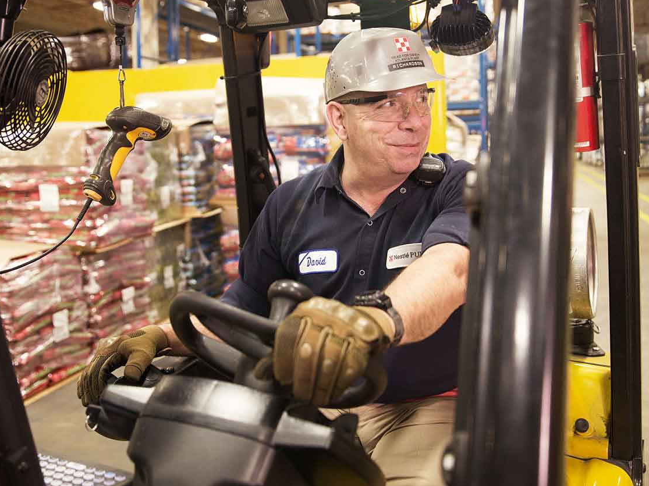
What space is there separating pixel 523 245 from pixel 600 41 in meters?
1.48

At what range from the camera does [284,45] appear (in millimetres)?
12702

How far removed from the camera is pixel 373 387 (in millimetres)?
1155

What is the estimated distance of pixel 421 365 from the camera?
2115mm

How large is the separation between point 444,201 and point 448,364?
0.50m

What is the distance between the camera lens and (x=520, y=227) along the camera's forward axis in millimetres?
798

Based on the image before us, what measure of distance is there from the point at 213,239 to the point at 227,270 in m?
0.39

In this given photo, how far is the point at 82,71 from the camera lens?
8198 mm

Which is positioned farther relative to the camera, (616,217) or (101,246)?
(101,246)

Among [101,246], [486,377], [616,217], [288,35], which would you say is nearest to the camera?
[486,377]

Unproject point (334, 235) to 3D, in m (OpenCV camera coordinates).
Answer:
(0.03, -0.03, 2.31)

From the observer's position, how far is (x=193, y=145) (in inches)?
227

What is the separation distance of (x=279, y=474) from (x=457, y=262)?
737 millimetres

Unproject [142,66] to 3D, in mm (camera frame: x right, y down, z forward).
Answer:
(-2201, -2134, 8550)

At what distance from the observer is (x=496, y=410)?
77 centimetres

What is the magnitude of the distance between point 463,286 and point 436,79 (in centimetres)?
82

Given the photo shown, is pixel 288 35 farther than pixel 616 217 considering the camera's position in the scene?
Yes

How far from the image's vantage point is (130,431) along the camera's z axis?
139cm

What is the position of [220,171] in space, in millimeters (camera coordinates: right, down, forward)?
(-891, -615, 6059)

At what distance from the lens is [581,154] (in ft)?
106

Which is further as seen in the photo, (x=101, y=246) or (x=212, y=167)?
(x=212, y=167)

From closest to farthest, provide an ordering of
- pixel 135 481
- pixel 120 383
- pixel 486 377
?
pixel 486 377 → pixel 135 481 → pixel 120 383

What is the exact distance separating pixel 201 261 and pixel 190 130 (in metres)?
1.18
